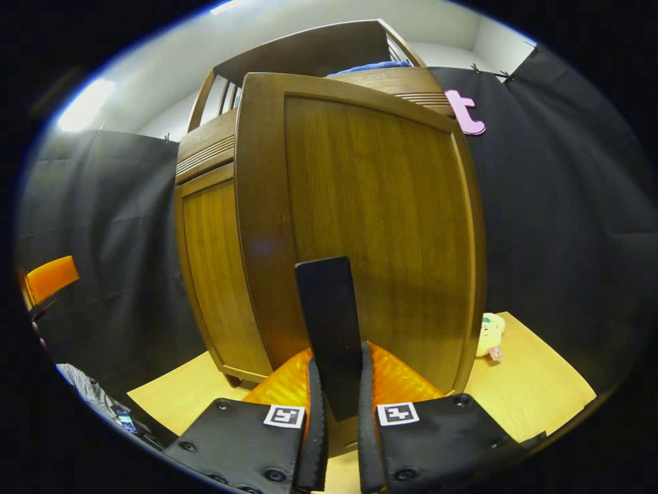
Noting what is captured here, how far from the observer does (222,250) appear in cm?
38.8

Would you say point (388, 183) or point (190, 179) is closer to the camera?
point (388, 183)

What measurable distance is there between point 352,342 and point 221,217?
36.6 centimetres

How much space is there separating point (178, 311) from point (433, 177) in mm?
1416

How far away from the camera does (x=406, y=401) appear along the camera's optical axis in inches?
2.59

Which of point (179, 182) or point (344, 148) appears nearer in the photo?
point (344, 148)

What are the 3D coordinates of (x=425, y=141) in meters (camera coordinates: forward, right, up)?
(0.193, 0.102, 0.130)

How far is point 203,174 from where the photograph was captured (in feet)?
1.241

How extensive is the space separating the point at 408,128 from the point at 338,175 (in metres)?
0.110

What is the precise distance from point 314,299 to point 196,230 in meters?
0.412

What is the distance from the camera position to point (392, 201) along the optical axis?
0.176 metres

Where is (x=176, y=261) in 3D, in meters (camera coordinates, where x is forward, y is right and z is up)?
(1.096, -0.933, -0.089)

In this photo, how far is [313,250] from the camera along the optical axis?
147 millimetres

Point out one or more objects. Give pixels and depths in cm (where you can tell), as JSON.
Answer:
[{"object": "small plush toy", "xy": [489, 335], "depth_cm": 44.3}, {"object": "door panel", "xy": [371, 226]}]

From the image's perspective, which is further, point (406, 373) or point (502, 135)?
point (502, 135)

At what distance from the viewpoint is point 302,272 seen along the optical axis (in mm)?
106

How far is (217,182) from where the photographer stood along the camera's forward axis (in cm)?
36.8

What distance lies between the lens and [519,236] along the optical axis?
0.627m
